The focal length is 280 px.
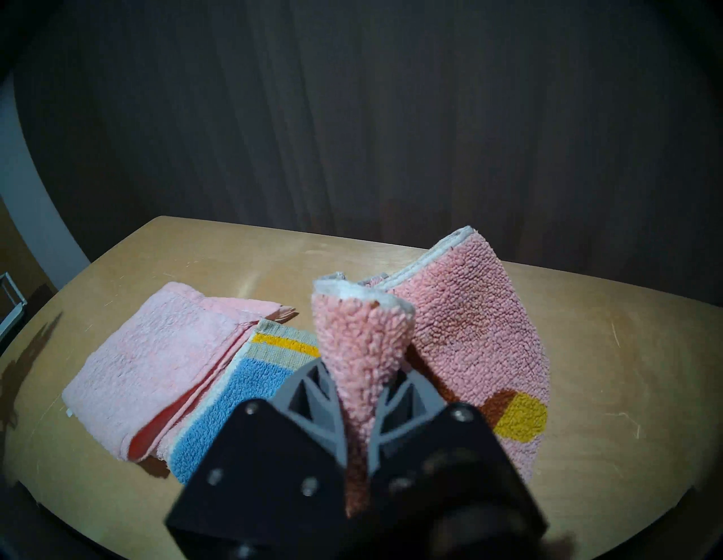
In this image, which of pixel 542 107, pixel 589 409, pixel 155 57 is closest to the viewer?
pixel 589 409

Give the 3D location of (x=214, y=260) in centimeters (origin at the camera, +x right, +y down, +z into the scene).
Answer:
(-22.1, -2.6, 41.2)

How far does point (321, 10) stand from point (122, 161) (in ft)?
6.001

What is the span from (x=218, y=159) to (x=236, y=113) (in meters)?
0.281

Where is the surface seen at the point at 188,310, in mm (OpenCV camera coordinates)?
(-186, 36, 287)

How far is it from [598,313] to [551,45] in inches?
24.88

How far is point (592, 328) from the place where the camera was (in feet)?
0.750

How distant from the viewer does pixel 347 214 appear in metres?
1.088

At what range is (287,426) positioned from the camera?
0.071m

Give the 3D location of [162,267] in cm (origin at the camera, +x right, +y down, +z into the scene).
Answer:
(-32.1, -1.7, 42.3)

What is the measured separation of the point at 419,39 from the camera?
23.85 inches

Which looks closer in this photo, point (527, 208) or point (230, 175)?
point (527, 208)

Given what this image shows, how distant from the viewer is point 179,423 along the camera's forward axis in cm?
19.8

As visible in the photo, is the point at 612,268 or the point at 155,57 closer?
the point at 612,268

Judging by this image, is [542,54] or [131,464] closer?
[131,464]

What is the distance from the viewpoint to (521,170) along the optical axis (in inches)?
27.54

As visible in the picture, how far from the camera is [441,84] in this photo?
660mm

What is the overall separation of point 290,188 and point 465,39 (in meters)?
0.790

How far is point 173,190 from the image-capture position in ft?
4.989

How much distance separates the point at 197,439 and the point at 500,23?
880mm

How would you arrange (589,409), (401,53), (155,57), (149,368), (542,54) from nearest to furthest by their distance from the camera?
1. (589,409)
2. (149,368)
3. (542,54)
4. (401,53)
5. (155,57)

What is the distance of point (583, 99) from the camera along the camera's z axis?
0.509 metres

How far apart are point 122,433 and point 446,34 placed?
0.906 m
